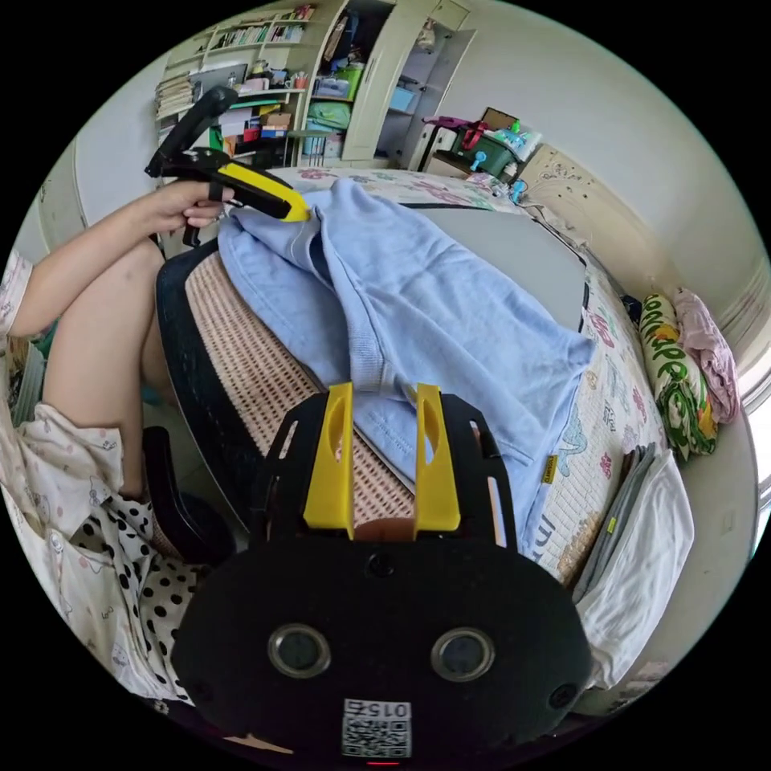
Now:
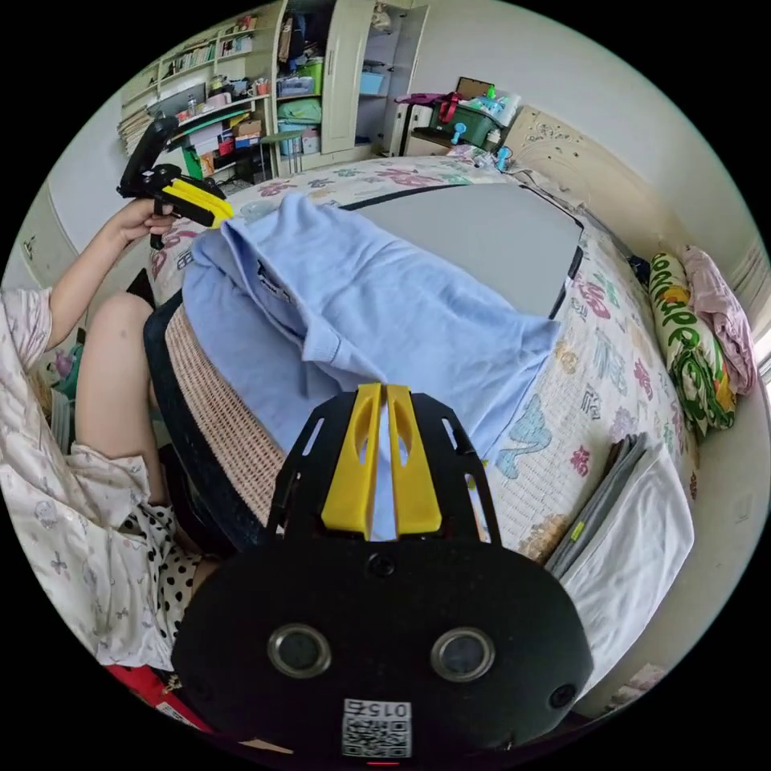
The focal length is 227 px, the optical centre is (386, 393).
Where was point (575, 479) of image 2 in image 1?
[604, 481]
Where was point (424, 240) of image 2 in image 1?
[475, 250]
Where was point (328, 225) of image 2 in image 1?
[390, 213]
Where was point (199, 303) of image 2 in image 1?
[241, 255]
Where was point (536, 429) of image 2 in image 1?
[577, 433]
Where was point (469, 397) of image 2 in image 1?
[543, 394]
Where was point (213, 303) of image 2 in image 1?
[262, 256]
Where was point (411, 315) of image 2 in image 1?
[486, 312]
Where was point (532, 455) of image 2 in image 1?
[577, 456]
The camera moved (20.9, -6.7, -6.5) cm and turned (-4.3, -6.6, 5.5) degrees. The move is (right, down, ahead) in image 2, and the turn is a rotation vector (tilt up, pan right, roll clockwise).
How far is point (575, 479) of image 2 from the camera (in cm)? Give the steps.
Match in image 1: (604, 481)
Lens distortion: too large to triangulate
Depth ≈ 45.4 cm
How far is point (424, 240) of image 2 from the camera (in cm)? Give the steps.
Match in image 1: (475, 250)
Lens distortion: too large to triangulate
Depth ≈ 66.6 cm
